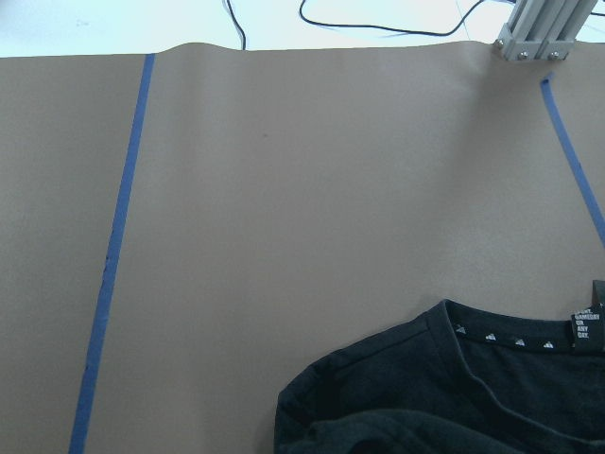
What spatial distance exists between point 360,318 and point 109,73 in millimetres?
352

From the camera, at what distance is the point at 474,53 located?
1.510ft

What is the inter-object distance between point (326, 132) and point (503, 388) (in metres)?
0.255

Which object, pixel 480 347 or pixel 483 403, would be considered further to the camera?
pixel 480 347

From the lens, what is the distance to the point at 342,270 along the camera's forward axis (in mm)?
344

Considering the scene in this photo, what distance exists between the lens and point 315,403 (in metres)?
0.291

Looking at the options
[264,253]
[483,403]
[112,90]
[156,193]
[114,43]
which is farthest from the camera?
[114,43]

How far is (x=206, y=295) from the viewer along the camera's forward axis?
0.334 metres

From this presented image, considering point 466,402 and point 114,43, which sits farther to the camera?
point 114,43

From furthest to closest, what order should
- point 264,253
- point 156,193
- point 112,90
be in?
point 112,90
point 156,193
point 264,253

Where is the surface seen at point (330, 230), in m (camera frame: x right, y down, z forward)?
(0.023, 0.001, 0.362)

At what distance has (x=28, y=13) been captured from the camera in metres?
0.660

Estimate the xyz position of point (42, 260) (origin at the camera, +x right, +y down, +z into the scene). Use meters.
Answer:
(-0.207, 0.025, 0.348)

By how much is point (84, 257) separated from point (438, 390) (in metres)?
0.283

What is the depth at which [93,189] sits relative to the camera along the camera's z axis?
38.1 centimetres

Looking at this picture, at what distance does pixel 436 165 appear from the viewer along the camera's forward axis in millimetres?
394

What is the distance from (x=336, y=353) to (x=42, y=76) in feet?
1.324

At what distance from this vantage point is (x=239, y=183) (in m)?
0.384

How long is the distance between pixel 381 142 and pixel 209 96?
6.84 inches

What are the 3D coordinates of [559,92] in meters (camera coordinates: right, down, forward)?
(0.255, -0.137, 0.436)

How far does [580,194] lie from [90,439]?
425mm

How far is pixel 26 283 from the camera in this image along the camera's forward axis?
1.113 ft

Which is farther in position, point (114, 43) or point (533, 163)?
point (114, 43)
